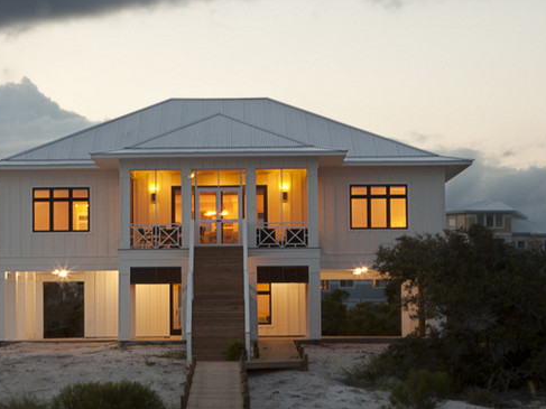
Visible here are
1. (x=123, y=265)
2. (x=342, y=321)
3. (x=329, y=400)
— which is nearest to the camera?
(x=329, y=400)

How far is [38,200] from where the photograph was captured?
3155cm

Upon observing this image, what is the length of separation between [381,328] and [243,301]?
14735 mm

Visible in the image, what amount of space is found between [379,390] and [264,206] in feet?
30.8

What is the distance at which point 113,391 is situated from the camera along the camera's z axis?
20.5m

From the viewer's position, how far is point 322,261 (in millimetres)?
31469

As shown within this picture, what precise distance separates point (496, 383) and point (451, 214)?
52259 mm

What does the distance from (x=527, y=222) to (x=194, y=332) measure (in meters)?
56.2

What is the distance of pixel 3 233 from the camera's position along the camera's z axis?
31.3 metres

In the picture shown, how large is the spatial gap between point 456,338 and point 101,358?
29.1ft

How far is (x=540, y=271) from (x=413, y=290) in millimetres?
6099

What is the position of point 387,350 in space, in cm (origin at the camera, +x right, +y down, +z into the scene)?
(283, 363, 2675)

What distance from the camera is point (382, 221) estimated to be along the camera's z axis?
31967 millimetres

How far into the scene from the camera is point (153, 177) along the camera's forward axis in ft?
107

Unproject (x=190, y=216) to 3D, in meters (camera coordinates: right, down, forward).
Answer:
(-2.31, 0.34, 29.78)

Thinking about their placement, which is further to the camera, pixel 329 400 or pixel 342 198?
pixel 342 198

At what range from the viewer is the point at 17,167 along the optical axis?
31089 millimetres

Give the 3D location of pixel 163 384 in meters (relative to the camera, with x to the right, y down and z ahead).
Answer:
(-2.48, 4.09, 24.01)

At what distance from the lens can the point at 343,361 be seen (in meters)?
27.4

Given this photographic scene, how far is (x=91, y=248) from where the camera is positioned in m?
31.4

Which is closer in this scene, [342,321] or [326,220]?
[326,220]

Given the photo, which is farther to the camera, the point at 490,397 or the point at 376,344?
the point at 376,344

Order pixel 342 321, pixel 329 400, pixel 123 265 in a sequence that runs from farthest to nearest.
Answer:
pixel 342 321 → pixel 123 265 → pixel 329 400
